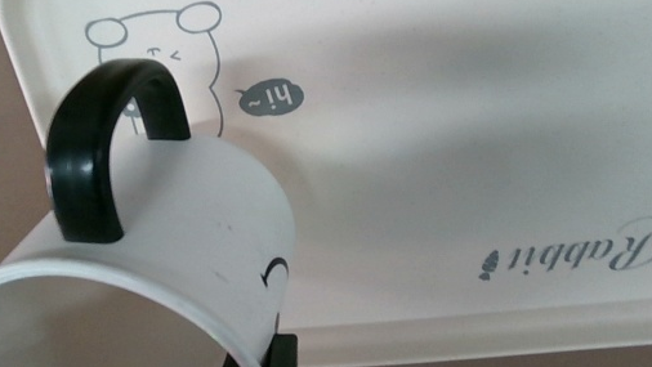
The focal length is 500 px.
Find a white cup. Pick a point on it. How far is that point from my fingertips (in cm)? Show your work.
Where the fingertips would meet: pixel (265, 362), depth ≈ 16.4 cm
White cup: pixel (102, 313), depth ≈ 18.4 cm
Ahead = object depth − fingertip depth = 18.4 − 16.4 = 2.0 cm
Right of the fingertips ≈ -6.2 cm
Down from the fingertips ≈ -1.1 cm
Straight-line distance = √(ahead² + right² + down²) = √(2.0² + (-6.2)² + (-1.1)²) = 6.6 cm
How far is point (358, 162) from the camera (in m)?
0.224
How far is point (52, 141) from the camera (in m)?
0.114
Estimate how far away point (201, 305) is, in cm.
11.9
